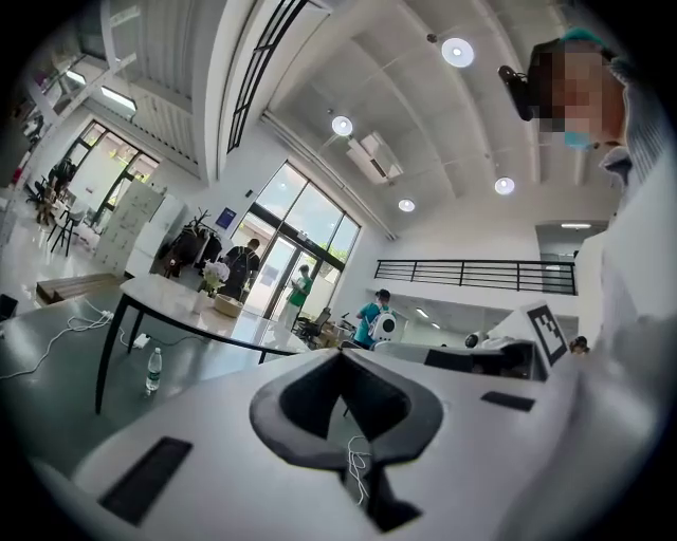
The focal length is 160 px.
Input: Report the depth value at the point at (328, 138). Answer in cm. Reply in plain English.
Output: The point at (328, 138) appears at a camera distance of 433 centimeters.
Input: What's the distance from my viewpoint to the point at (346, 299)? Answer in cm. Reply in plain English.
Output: The distance between the lens and the point at (346, 299) is 543 centimeters.
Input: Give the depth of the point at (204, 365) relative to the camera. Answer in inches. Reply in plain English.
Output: The camera is separated from the point at (204, 365) by 49 inches.
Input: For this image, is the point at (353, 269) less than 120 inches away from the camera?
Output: no
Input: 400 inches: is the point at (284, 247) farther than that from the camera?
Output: no
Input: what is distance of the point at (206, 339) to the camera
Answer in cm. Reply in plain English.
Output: Seen from the camera, the point at (206, 339) lies at a depth of 174 centimeters.
